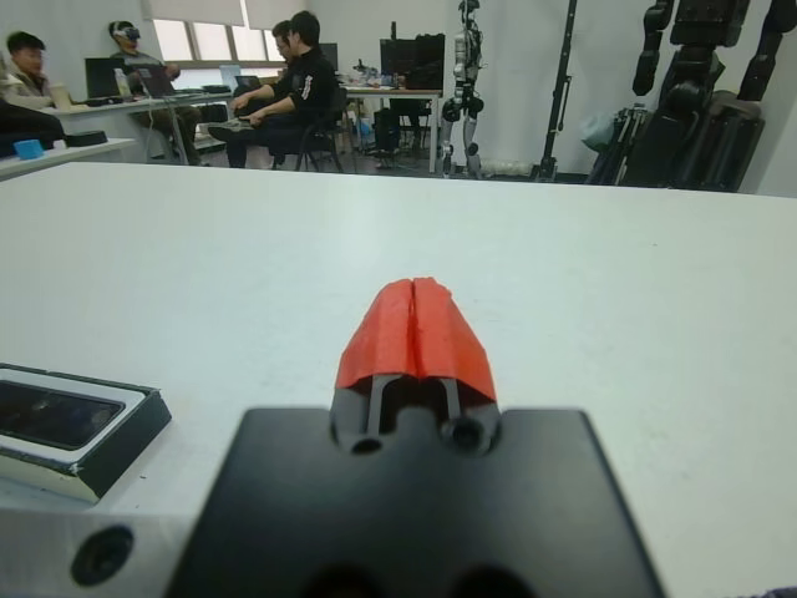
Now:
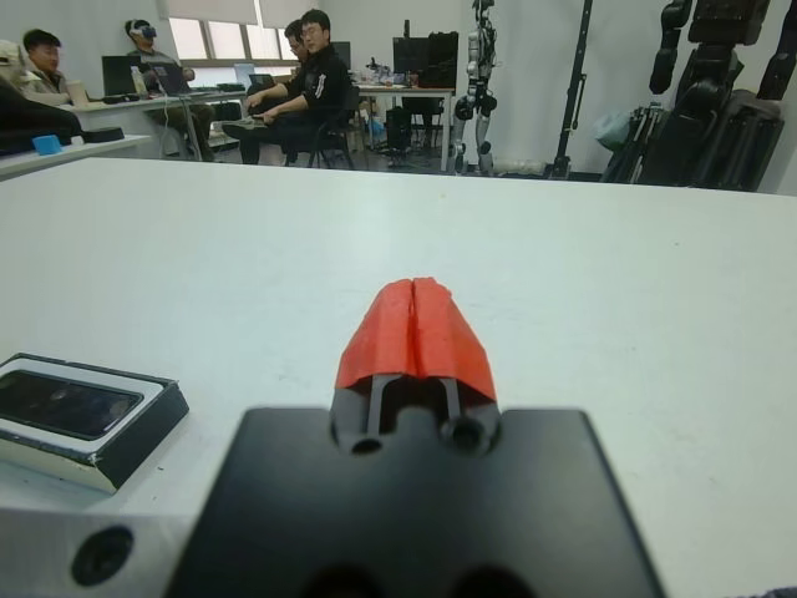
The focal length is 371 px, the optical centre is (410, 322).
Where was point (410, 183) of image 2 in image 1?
[396, 186]
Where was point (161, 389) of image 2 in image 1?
[143, 397]
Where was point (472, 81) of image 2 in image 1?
[459, 83]
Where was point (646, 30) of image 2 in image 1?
[630, 32]
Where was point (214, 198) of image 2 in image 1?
[199, 203]
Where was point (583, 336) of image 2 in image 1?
[563, 337]
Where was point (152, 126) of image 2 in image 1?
[137, 129]
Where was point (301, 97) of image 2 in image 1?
[288, 99]
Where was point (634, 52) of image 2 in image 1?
[617, 55]
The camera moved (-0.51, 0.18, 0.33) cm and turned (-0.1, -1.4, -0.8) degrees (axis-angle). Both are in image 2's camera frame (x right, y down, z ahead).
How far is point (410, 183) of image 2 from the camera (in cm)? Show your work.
In image 1: (396, 186)
Lens distortion: small
Without the rotation = (396, 186) rotated by (0.1, 1.4, 0.8) degrees = (407, 185)
Shift in x = 407 − 410 = -3 px, too small to triangulate
Depth by eye ≈ 62.8 cm
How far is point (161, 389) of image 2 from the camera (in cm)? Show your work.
In image 1: (143, 397)
Lens distortion: small
Without the rotation = (143, 397) rotated by (0.1, 1.4, 0.8) degrees = (156, 391)
Shift in x = 156 − 161 = -5 px, too small to triangulate
Depth by eye ≈ 17.9 cm
